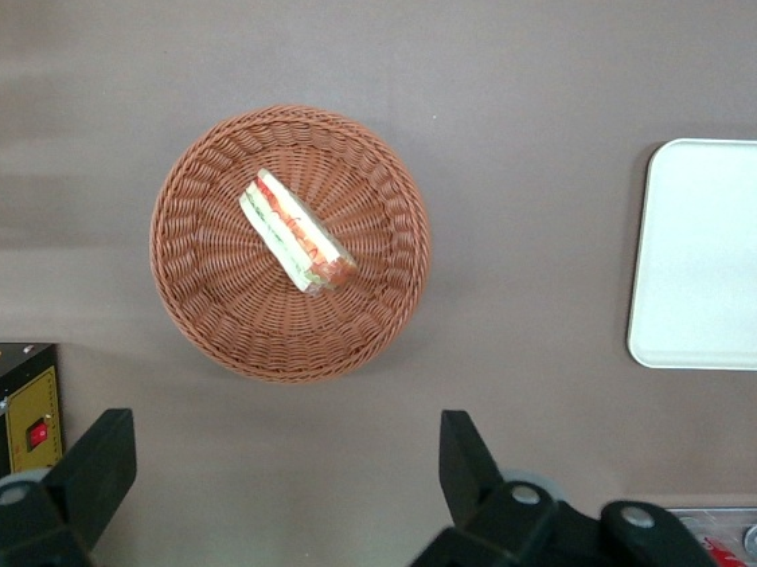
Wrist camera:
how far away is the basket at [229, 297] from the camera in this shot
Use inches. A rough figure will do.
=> 23in
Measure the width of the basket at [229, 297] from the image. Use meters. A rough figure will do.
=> 0.29m
